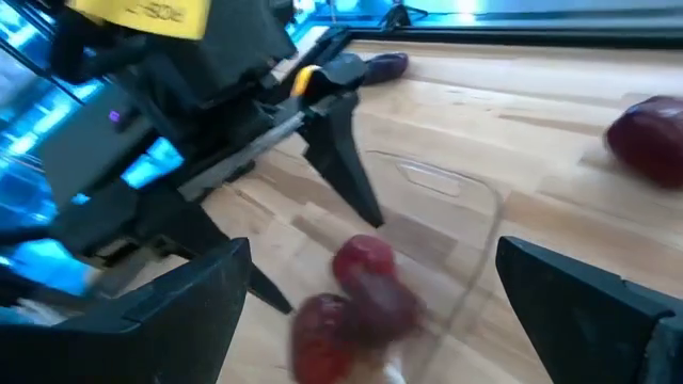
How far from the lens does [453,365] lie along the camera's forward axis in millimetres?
313

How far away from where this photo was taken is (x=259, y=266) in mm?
491

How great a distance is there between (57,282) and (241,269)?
25.34 inches

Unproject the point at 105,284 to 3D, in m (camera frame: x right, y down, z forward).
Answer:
(-0.441, 0.163, 0.622)

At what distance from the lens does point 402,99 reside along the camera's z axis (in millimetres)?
561

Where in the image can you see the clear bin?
(448, 192)

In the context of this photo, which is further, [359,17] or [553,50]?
[359,17]

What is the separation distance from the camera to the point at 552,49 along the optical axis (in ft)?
1.574

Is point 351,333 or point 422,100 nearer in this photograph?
point 351,333

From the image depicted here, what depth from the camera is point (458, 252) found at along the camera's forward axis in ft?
1.223

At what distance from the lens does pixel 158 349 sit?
0.063 metres

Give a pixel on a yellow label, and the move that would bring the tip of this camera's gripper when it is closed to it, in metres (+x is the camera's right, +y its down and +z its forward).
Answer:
(160,16), offset (-0.081, -0.085, 0.019)

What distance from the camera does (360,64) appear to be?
0.215 metres

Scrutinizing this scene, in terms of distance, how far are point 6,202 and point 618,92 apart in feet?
11.351

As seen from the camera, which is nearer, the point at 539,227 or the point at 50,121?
the point at 539,227

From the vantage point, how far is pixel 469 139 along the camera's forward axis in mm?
455

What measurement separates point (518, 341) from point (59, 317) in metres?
0.628

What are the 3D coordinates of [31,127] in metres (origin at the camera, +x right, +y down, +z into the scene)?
(-2.247, -0.474, 2.430)

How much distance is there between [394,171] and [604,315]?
41.7 centimetres
